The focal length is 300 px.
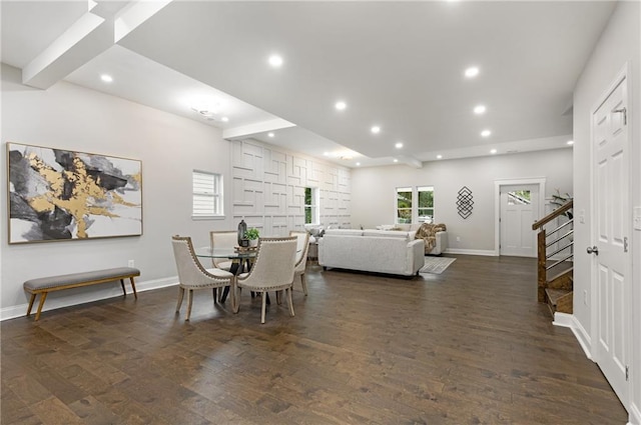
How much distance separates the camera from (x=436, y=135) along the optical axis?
535 cm

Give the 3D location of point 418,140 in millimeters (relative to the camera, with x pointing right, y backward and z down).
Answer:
(1889, -5723, -1395)

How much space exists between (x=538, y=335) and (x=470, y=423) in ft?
5.68

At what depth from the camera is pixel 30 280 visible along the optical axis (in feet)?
11.4

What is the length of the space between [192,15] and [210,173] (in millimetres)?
3860

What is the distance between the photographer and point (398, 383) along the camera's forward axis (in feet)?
6.66

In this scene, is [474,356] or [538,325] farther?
[538,325]

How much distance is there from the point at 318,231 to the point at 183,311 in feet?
15.3

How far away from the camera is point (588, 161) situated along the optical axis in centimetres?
250

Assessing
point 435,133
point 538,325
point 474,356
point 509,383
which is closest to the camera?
point 509,383

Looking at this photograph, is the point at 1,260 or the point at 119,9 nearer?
the point at 119,9

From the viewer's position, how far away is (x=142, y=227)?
15.1ft

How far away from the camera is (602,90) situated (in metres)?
2.22

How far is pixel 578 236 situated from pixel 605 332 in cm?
102

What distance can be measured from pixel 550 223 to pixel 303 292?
6922mm

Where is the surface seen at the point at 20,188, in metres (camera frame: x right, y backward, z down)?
(-3.47, -3.42, -0.28)

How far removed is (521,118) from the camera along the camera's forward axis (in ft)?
14.4

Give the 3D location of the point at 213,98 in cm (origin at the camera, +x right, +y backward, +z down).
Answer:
(-156, -432, -167)

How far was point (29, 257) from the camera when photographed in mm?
3527

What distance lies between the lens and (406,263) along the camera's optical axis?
17.1 feet

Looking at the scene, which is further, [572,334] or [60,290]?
[60,290]

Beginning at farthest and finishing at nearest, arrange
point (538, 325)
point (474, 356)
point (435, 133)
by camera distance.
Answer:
point (435, 133) → point (538, 325) → point (474, 356)

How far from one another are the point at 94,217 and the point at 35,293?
3.73 ft
